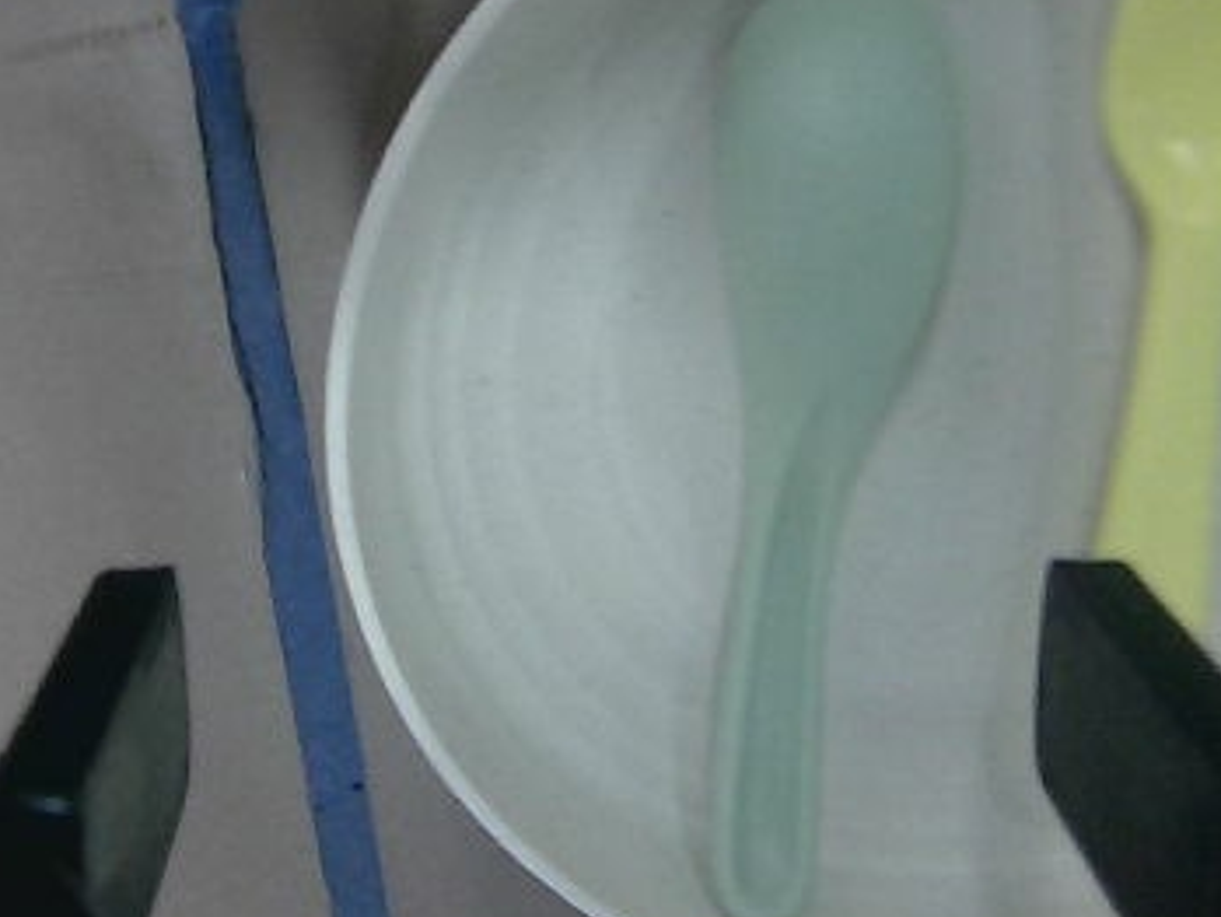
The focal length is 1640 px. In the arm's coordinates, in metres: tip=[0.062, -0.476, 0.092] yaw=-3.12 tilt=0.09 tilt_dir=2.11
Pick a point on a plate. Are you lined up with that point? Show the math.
Plate: at (537, 446)
Going straight down, the gripper lands at: (556, 312)
Error right in the picture ≈ -0.003 m
Error up in the picture ≈ -0.022 m
Picture right, in the arm's axes = (cos(yaw), sin(yaw)) = (cos(-3.12), sin(-3.12)) = (-1.000, -0.022)
Picture up, in the arm's axes = (-sin(yaw), cos(yaw)) = (0.022, -1.000)
Move = error right · picture right + error up · picture up = -0.003 · (-1.000, -0.022) + (-0.022) · (0.022, -1.000) = (0.003, 0.022) m
Goal = tip + move = (0.062, -0.476) + (0.003, 0.022) = (0.065, -0.454) m
Length of the move = √(0.003² + 0.022²) = 0.022 m
Lined up (within 0.02 m)? 0.022 ≥ 0.02, so no
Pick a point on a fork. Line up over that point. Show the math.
Fork: at (1184, 267)
Going straight down, the gripper lands at: (556, 312)
Error right in the picture ≈ 0.091 m
Error up in the picture ≈ 0.009 m
Picture right, in the arm's axes = (cos(yaw), sin(yaw)) = (cos(-3.12), sin(-3.12)) = (-1.000, -0.022)
Picture up, in the arm's axes = (-sin(yaw), cos(yaw)) = (0.022, -1.000)
Move = error right · picture right + error up · picture up = 0.091 · (-1.000, -0.022) + 0.009 · (0.022, -1.000) = (-0.091, -0.011) m
Goal = tip + move = (0.062, -0.476) + (-0.091, -0.011) = (-0.029, -0.487) m
Length of the move = √((-0.091)² + (-0.011)²) = 0.092 m
Lined up before the move (within 0.02 m)? 0.092 ≥ 0.02, so no
